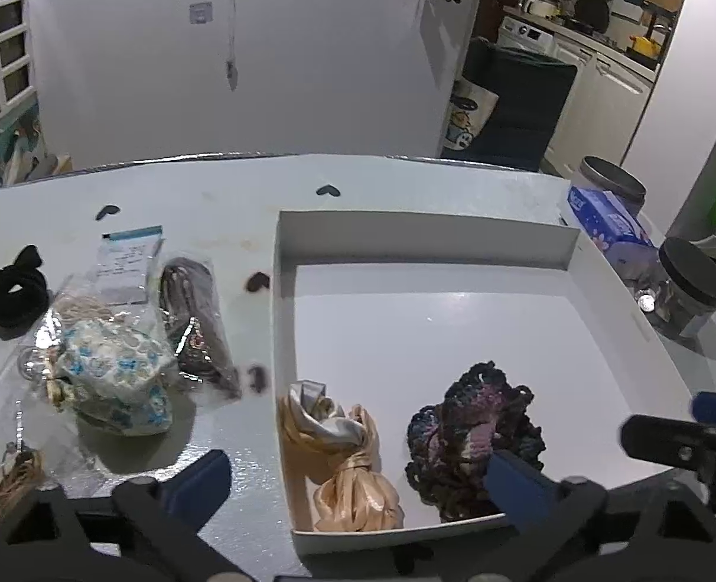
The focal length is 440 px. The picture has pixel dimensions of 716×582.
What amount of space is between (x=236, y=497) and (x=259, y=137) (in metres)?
1.069

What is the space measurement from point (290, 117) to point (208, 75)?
253mm

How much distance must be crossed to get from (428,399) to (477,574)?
0.255 metres

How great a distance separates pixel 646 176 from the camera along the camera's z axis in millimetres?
1586

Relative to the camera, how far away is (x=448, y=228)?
1.345 ft

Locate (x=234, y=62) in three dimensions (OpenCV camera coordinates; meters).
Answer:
(-0.306, -0.591, 0.982)

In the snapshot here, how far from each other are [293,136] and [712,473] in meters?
1.195

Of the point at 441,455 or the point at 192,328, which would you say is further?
the point at 192,328

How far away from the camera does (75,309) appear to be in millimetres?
297

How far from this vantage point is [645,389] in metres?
0.326

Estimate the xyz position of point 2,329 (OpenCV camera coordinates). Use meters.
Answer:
(-0.325, 0.021, 0.304)

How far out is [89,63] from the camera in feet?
2.870

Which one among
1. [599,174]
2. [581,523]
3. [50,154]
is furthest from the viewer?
[50,154]

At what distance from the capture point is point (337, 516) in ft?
0.688

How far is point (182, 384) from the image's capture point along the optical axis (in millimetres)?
294

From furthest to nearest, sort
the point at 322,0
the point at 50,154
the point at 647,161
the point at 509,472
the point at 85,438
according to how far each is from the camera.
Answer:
the point at 647,161 > the point at 50,154 > the point at 322,0 > the point at 85,438 > the point at 509,472

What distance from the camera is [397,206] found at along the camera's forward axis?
49.6 centimetres

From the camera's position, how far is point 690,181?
133.7cm

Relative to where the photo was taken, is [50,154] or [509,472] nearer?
[509,472]

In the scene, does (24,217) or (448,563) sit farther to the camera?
(24,217)

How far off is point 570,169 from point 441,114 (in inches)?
53.93

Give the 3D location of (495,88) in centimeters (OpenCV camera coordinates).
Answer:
(40.2, -61.3, 116.9)

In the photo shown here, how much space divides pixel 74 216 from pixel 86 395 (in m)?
0.312
